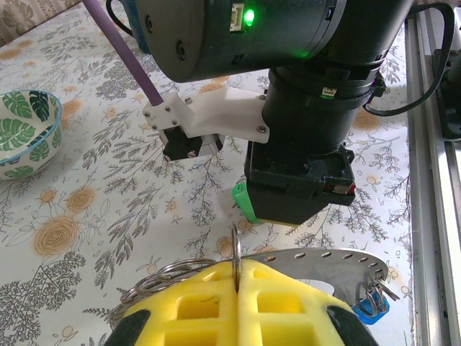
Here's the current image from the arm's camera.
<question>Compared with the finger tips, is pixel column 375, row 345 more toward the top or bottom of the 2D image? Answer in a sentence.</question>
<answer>Pixel column 375, row 345 is closer to the bottom edge than the finger tips.</answer>
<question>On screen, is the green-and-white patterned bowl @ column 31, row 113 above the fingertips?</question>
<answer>Yes.</answer>
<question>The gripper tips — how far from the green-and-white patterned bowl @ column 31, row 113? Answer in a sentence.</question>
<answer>The Euclidean distance from the gripper fingertips to the green-and-white patterned bowl @ column 31, row 113 is 35.9 cm.</answer>
